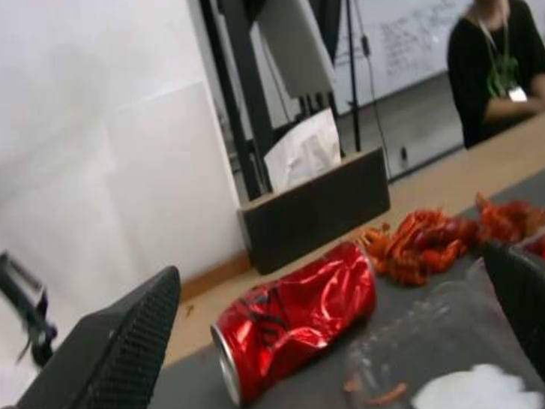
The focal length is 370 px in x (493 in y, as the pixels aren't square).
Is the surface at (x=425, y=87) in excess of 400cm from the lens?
No
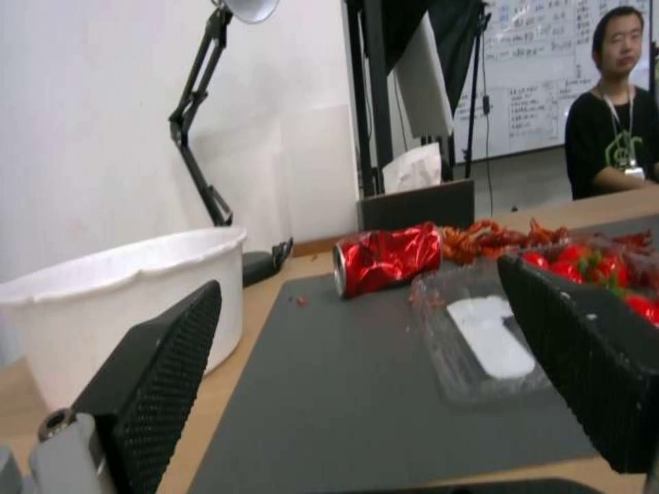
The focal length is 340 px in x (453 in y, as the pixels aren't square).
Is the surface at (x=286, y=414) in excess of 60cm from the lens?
No
